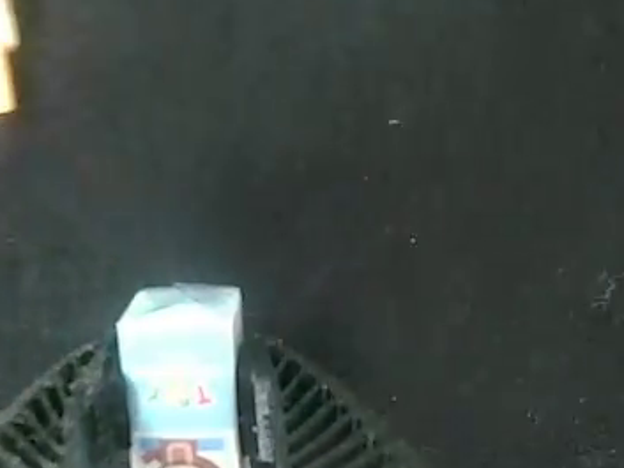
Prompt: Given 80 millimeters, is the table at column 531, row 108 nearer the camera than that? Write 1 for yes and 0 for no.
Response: 0

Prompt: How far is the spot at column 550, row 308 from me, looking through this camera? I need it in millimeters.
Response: It's about 168 millimeters away.

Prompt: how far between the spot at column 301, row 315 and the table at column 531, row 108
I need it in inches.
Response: Looks like 2.3 inches.

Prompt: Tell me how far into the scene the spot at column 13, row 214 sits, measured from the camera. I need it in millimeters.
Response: 144 millimeters from the camera.

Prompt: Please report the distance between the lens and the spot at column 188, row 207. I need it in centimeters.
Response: The depth is 15.0 centimeters.

